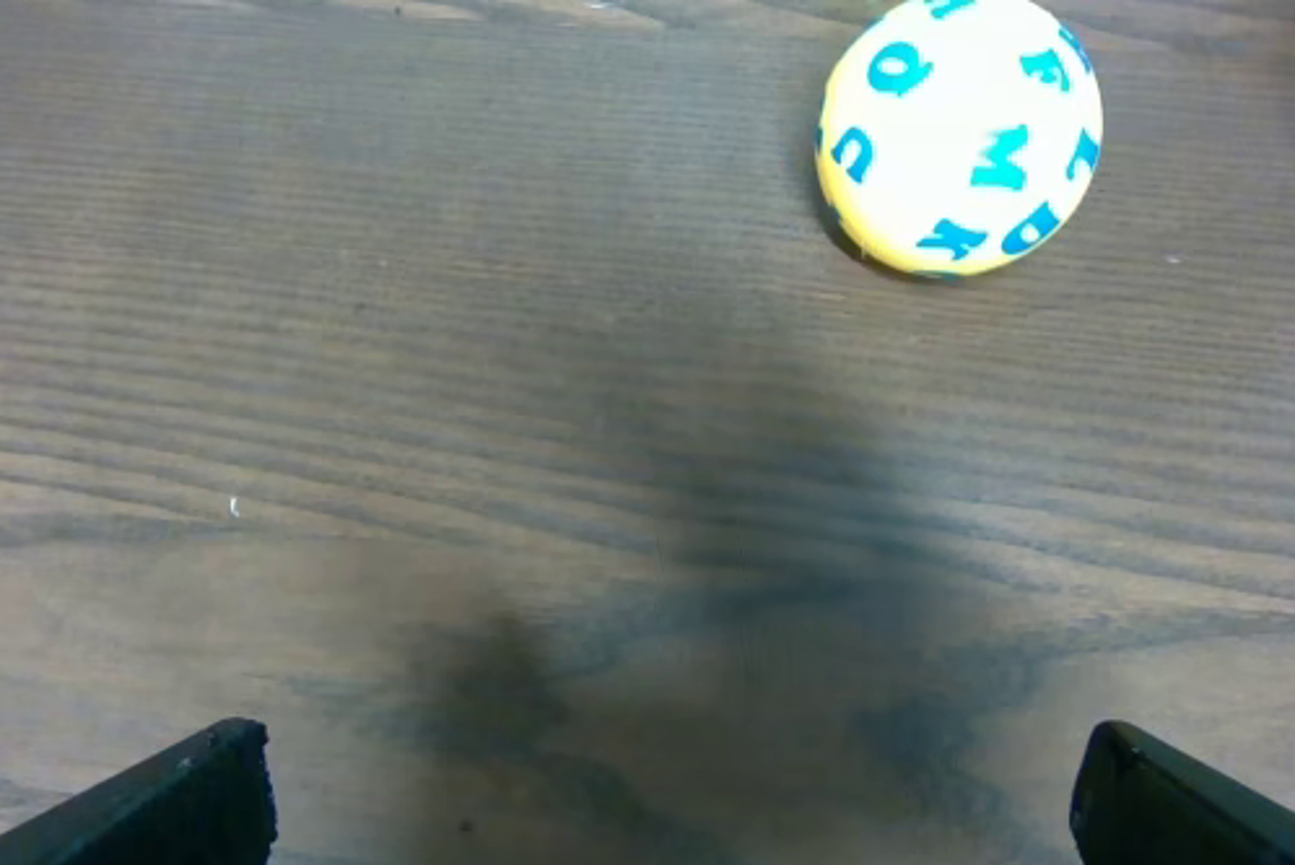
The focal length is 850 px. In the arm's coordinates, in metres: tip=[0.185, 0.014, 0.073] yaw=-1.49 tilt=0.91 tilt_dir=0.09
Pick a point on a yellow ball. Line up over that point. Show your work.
Yellow ball: pixel (961, 107)
Going straight down, the gripper lands at: (662, 818)
Gap right in the picture ~ 0.062 m
Gap up in the picture ~ 0.132 m
Picture right, in the arm's axes = (cos(yaw), sin(yaw)) = (cos(-1.49), sin(-1.49)) = (0.081, -0.997)
Picture up, in the arm's axes = (-sin(yaw), cos(yaw)) = (0.997, 0.081)
Move = gap right * picture right + gap up * picture up = 0.062 * (0.081, -0.997) + 0.132 * (0.997, 0.081) = (0.137, -0.051) m
Target = tip + move = (0.185, 0.014) + (0.137, -0.051) = (0.322, -0.037) m
Length of the move = sqrt(0.137**2 + (-0.051)**2) = 0.146 m
Lined up before the move (within 0.02 m)? 0.146 >= 0.02, so no
